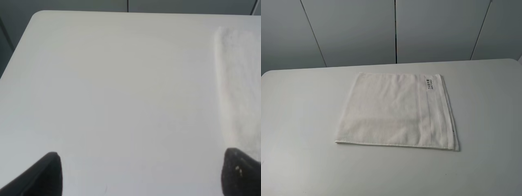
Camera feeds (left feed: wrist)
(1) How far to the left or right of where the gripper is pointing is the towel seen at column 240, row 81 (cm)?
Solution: right 21.3cm
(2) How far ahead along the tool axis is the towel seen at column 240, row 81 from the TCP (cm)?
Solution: 27.4cm
